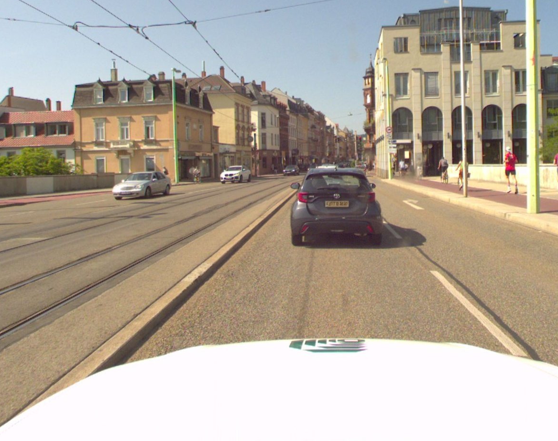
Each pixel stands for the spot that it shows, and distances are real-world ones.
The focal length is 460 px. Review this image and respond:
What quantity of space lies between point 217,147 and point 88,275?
5443cm

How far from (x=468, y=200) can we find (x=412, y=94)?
2967 centimetres

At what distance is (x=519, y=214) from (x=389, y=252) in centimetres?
551

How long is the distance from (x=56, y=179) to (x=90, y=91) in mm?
20369

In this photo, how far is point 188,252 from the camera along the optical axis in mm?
8113

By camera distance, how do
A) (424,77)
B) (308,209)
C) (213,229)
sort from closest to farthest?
1. (308,209)
2. (213,229)
3. (424,77)

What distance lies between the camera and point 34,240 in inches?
412

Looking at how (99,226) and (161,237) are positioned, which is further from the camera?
(99,226)

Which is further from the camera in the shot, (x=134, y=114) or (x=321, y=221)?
(x=134, y=114)

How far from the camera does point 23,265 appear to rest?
7.66m

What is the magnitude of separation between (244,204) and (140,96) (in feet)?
116

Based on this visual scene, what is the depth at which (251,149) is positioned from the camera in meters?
74.9

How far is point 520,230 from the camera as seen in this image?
10.1m

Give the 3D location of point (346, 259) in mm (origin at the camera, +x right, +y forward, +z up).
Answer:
(1181, 8010, -647)

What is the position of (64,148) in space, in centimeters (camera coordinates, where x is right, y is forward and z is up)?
(-2252, 5099, 775)

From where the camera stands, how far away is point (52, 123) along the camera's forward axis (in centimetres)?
5181

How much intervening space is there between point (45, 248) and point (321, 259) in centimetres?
523

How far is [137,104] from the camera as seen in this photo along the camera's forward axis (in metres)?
48.4

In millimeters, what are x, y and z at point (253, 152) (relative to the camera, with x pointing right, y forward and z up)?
(-3993, 75227, 11023)

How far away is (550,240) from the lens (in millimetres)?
8731

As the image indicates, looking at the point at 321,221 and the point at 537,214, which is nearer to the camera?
the point at 321,221

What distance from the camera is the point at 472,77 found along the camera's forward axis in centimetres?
4158

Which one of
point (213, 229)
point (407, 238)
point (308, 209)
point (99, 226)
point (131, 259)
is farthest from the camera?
point (99, 226)
